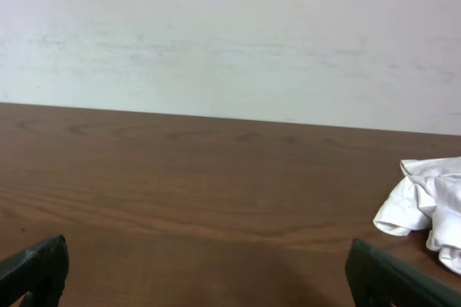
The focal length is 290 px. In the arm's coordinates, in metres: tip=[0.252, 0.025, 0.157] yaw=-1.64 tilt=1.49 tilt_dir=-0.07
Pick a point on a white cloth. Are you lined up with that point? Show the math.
White cloth: pixel (440, 197)
Going straight down, the gripper lands: below the image
Gap right in the image ≈ 0.263 m
Gap up in the image ≈ 0.196 m
Image right, in the arm's axes = (cos(yaw), sin(yaw)) = (cos(-1.64), sin(-1.64)) = (-0.069, -0.998)
Image up, in the arm's axes = (-sin(yaw), cos(yaw)) = (0.998, -0.069)
Move = gap right × image right + gap up × image up = 0.263 × (-0.069, -0.998) + 0.196 × (0.998, -0.069) = (0.177, -0.276) m
Goal = tip + move = (0.252, 0.025) + (0.177, -0.276) = (0.429, -0.251) m
Distance to move = √(0.177² + (-0.276)²) = 0.328 m
Lined up (within 0.02 m)? 0.328 ≥ 0.02, so no
